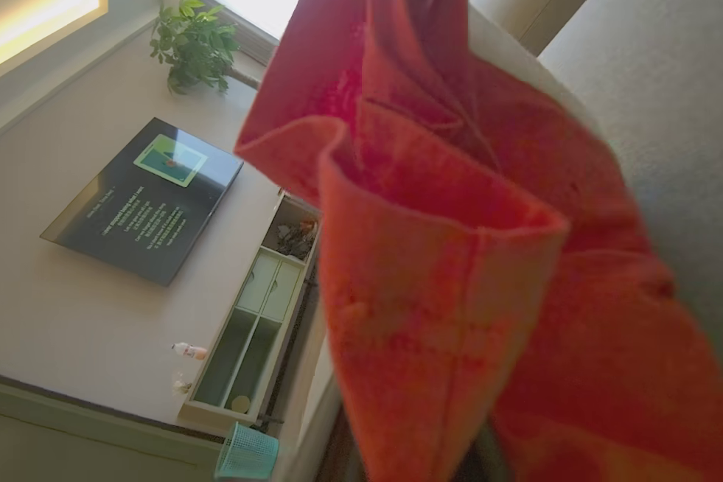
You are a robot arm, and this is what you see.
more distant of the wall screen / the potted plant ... The potted plant.
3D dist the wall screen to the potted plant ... 5 ft.
